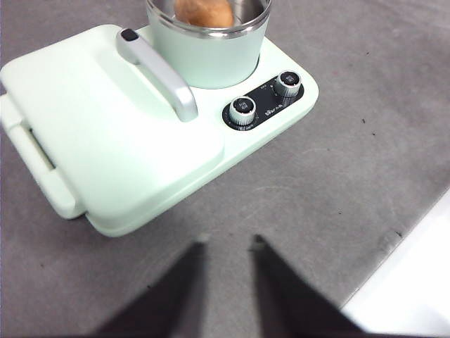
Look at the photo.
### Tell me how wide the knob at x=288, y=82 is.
Around 0.034 metres, I'd say.

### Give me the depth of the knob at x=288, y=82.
I'd estimate 0.430 metres.

